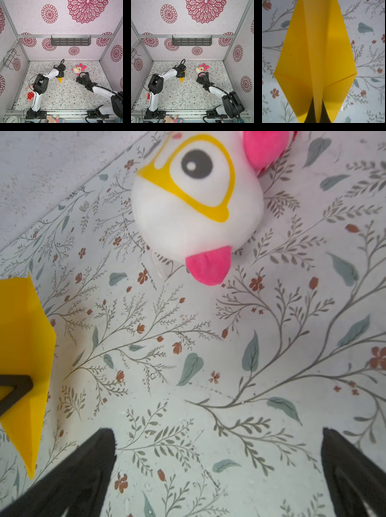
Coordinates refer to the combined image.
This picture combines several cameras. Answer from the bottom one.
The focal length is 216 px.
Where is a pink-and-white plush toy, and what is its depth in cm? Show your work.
Position in the image: (195, 198)
Endpoints: (157, 150), (262, 216)
Span in pixels = sqrt((262 - 157)^2 + (216 - 150)^2) = 124 px
Physical span: about 9.0 cm
Depth = focal length * physical span / span in pixels = 216 * 9.0 / 124 = 15.7 cm
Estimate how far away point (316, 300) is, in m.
0.17
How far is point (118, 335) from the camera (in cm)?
25.3
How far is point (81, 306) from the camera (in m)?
0.30
